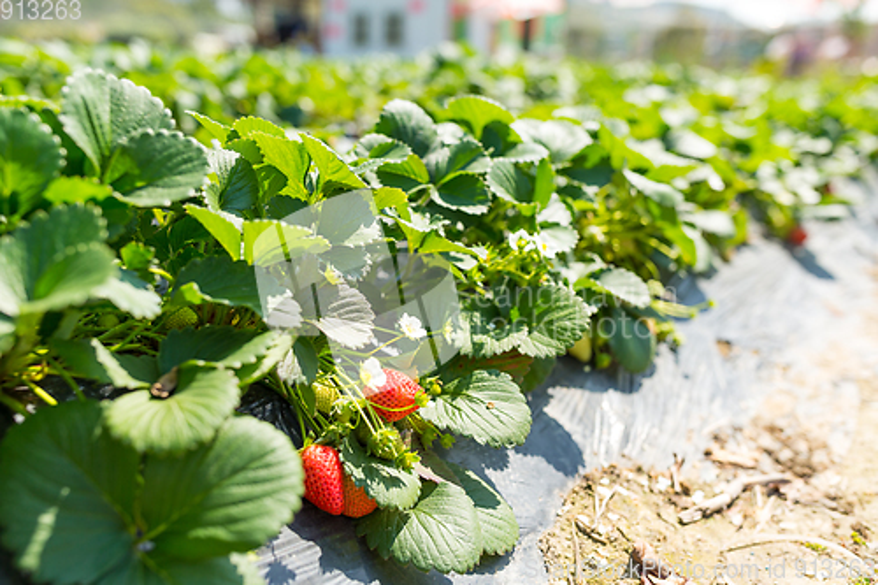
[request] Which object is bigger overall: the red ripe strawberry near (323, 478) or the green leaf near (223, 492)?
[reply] The green leaf.
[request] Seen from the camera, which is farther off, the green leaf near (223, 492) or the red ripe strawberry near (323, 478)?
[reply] The red ripe strawberry.
